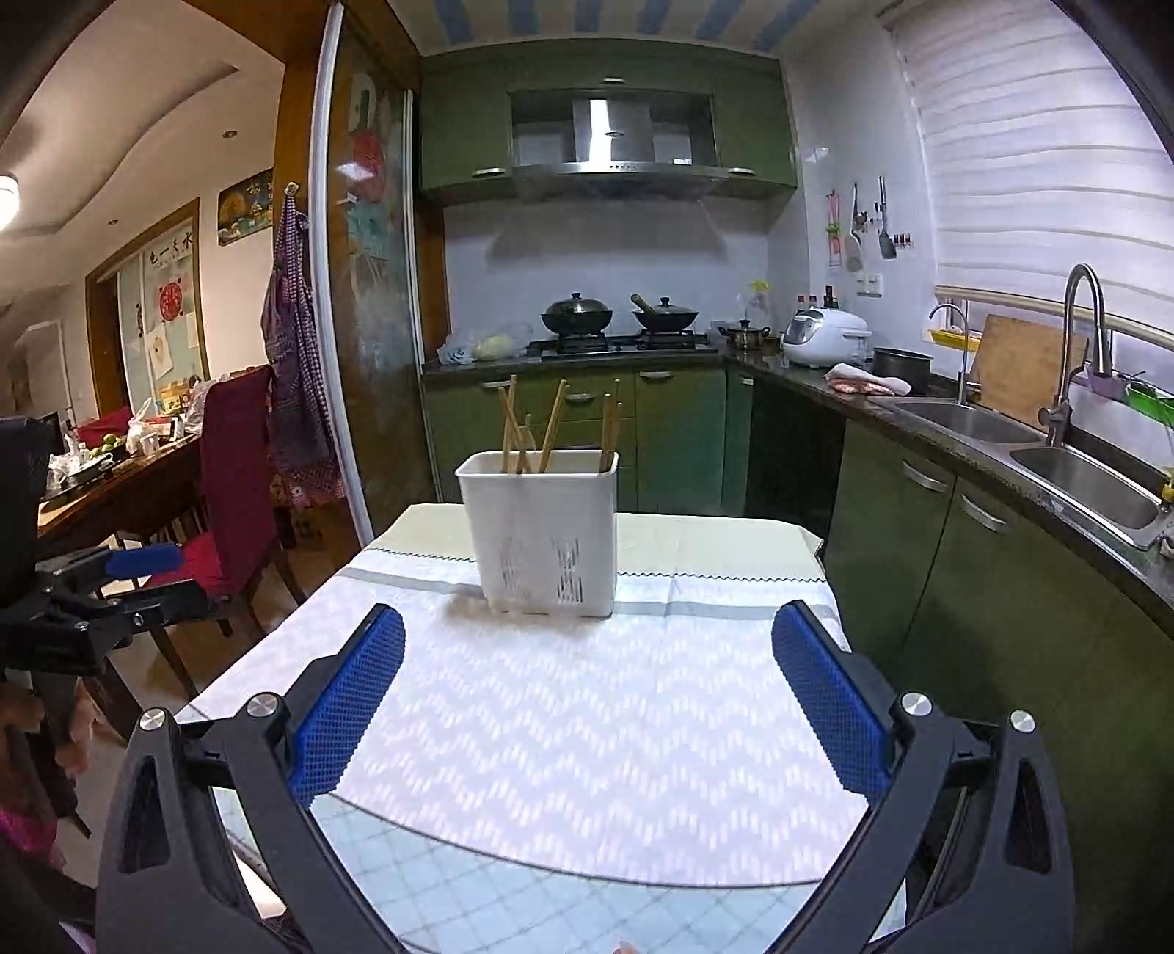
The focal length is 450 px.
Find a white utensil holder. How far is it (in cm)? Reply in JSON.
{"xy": [544, 531], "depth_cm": 40.5}
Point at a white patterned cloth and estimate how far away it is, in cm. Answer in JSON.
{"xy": [646, 743], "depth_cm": 29.4}
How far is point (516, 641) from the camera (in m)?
0.41
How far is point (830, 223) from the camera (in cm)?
155.8
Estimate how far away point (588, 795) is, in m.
0.26
